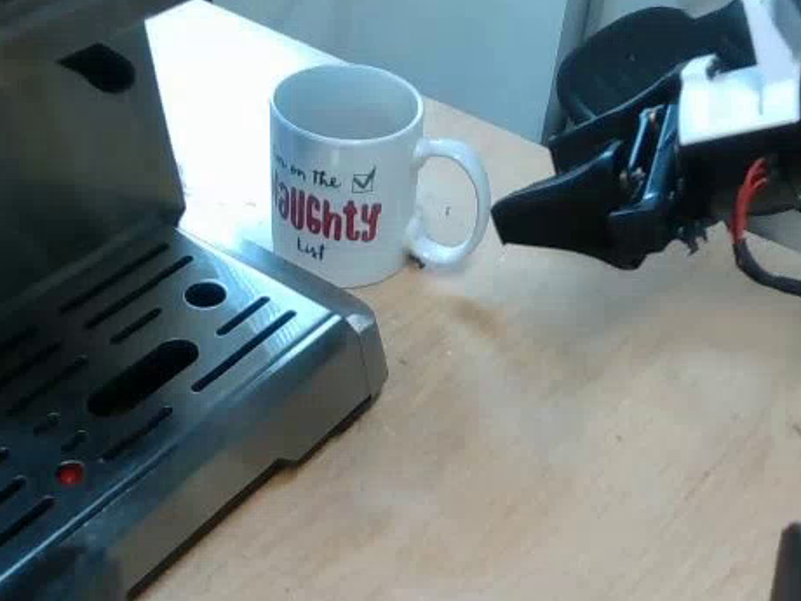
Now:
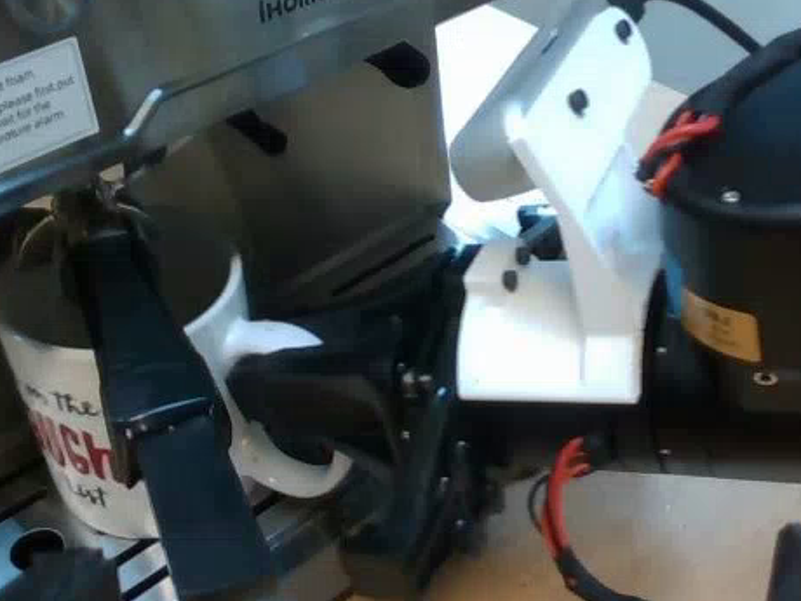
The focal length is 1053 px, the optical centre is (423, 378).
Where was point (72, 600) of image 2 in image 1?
on the gripper
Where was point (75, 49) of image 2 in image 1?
out of view
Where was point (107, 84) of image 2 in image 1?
out of view
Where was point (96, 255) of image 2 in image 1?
out of view
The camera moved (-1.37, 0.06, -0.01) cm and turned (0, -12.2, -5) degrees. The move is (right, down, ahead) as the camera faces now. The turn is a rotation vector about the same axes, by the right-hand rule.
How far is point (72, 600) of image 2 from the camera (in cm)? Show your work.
Match in image 1: it moves with the camera, so can't triangulate
Estimated depth: about 10.0 cm
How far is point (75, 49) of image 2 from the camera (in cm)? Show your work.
Match in image 1: out of view, so can't triangulate
Estimated depth: about 23.8 cm
